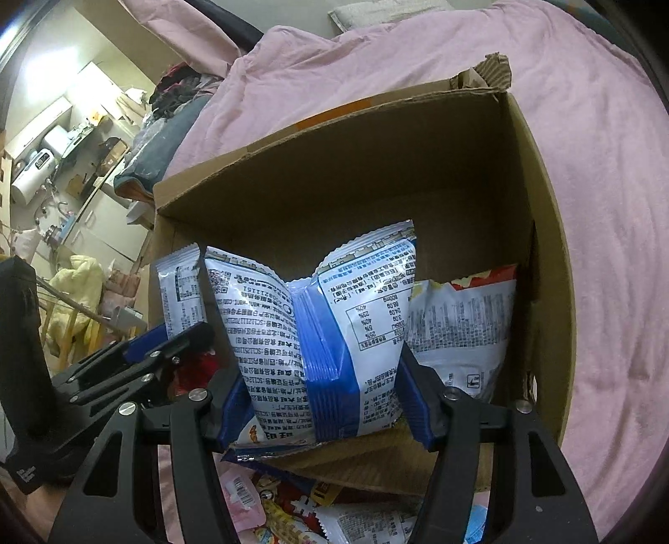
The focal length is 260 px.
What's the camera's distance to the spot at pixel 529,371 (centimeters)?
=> Roughly 10.1 centimeters.
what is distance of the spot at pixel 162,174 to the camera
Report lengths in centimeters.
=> 42.0 centimeters, roughly.
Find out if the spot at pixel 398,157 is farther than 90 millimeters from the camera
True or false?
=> true
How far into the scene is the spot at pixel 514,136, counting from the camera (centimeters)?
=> 8.3 centimeters or so.
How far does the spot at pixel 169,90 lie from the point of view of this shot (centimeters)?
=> Estimated at 59.7 centimeters.
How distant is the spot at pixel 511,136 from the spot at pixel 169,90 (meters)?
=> That's roughly 1.003 meters.
